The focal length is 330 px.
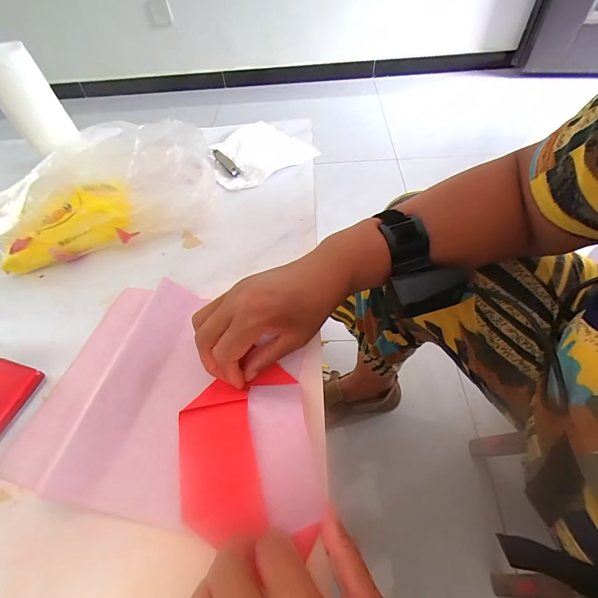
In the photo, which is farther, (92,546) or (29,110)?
(29,110)

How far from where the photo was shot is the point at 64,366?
0.312 metres

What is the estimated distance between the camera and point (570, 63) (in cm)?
112.6

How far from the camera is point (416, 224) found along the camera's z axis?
29.1 centimetres

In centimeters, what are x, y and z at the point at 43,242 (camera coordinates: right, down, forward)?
(-28.5, -6.3, 36.7)

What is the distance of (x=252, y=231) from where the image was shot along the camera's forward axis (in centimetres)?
40.6

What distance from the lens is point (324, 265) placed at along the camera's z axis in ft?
0.922

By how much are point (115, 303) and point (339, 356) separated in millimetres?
443

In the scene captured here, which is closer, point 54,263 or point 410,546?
point 54,263

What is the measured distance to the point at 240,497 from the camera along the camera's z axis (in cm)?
23.0

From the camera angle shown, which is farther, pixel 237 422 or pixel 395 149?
pixel 395 149

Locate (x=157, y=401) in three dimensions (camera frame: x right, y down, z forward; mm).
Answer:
(-121, 88, 282)

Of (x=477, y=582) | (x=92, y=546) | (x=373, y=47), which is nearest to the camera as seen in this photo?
(x=92, y=546)

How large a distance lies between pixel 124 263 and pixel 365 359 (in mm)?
398

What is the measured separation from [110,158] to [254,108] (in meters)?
1.111

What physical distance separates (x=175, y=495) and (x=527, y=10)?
2026 mm

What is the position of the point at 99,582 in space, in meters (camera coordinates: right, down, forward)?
(-0.130, 0.185, 0.215)

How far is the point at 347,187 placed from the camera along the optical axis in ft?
3.484

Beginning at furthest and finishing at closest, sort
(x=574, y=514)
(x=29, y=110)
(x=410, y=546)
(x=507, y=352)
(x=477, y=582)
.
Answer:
(x=410, y=546) → (x=477, y=582) → (x=29, y=110) → (x=507, y=352) → (x=574, y=514)

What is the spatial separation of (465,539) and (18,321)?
0.747m

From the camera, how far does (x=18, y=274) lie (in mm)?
383

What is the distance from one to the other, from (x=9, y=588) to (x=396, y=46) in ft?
4.923

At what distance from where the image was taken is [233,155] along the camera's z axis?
479 millimetres
